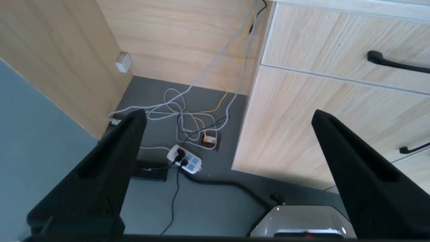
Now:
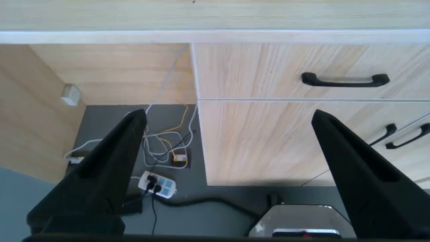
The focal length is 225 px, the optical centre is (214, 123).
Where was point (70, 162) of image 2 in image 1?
[110, 122]
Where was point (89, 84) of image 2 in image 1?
[141, 55]
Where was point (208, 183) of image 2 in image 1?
[233, 167]
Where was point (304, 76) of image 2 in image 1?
[370, 55]
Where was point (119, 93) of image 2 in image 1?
[165, 69]
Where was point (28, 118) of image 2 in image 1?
[87, 74]
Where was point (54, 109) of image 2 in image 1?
[107, 71]
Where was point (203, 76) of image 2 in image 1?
[275, 40]
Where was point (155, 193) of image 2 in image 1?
[181, 166]
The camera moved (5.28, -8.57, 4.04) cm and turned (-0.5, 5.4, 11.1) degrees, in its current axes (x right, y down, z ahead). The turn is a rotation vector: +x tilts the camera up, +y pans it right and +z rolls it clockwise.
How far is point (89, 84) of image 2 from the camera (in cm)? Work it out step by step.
Match in image 1: (141, 55)
Lens distortion: small
Without the rotation = (141, 55) rotated by (0.5, -5.4, -11.1) degrees = (104, 68)
Disparity in y = 68 - 84 = -16 px
Pixels from centre = 68 - 123 = -55 px
Depth = (focal length · move down - pixels from centre · move ahead) / disparity = (225 · (-8.57) - (-55) · 4.04) / (-16) = (-1928.25 - (-222.2)) / (-16) = -1706.05 / (-16) = 106.6 cm
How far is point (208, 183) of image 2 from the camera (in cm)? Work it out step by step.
Match in image 1: (233, 167)
Lens distortion: small
Without the rotation = (233, 167) rotated by (0.5, -5.4, -11.1) degrees = (220, 162)
Disparity in y = 162 - 183 = -21 px
Pixels from centre = 162 - 123 = 39 px
Depth = (focal length · move down - pixels from centre · move ahead) / disparity = (225 · (-8.57) - 39 · 4.04) / (-21) = (-1928.25 - 157.56) / (-21) = -2085.81 / (-21) = 99.3 cm
